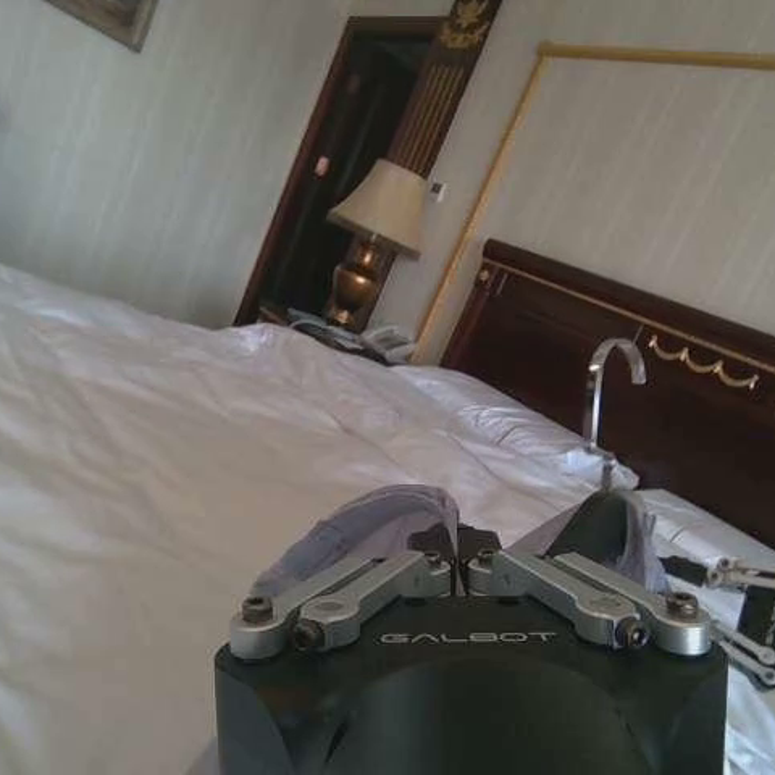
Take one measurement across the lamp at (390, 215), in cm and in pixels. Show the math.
Real size ~ 57.5 cm
Endpoints: (332, 278), (424, 180)
Size in the image = sqrt((424 - 332)**2 + (278 - 180)**2) = 134 px
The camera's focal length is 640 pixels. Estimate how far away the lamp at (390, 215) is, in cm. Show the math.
Depth = focal length * real size / size in the image = 640 * 57.5 / 134 = 274.6 cm
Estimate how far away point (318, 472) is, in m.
1.04
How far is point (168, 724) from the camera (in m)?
0.46
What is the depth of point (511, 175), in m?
2.62
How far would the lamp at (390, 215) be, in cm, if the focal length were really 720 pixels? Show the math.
Depth = focal length * real size / size in the image = 720 * 57.5 / 134 = 309.0 cm
